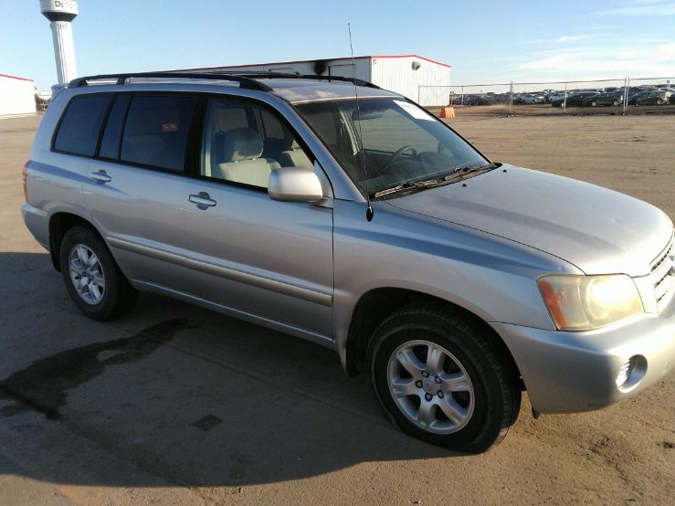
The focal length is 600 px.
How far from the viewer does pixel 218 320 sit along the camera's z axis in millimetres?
4838

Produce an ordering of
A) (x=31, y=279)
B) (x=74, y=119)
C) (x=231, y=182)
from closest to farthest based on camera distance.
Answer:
(x=231, y=182)
(x=74, y=119)
(x=31, y=279)

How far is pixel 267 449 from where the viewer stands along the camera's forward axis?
3.12 m

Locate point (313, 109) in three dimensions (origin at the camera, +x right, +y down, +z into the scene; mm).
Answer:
(-145, -883, 3647)

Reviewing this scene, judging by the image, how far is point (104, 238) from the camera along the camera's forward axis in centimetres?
454

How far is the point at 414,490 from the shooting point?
276 centimetres

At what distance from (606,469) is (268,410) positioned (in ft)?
5.93

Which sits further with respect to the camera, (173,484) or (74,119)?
(74,119)

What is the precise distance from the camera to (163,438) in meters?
3.25

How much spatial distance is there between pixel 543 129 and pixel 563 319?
21588 mm

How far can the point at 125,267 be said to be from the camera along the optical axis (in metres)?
4.49

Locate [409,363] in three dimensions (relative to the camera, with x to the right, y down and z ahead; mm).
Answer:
(369, 566, 3037)

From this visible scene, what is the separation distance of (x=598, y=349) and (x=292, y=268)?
1.66 metres

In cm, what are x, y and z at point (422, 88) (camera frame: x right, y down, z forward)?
(681, -1322, 4732)

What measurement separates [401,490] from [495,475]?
47 centimetres

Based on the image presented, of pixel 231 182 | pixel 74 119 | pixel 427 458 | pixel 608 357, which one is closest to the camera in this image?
pixel 608 357

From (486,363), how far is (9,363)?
3.31 meters

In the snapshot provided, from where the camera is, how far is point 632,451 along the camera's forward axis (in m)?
2.97

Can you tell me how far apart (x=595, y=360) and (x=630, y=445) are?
85 cm

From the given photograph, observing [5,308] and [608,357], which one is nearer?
[608,357]

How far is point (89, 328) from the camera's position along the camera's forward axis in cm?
478

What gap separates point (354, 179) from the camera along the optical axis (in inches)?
129

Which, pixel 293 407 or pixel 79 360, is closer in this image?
pixel 293 407
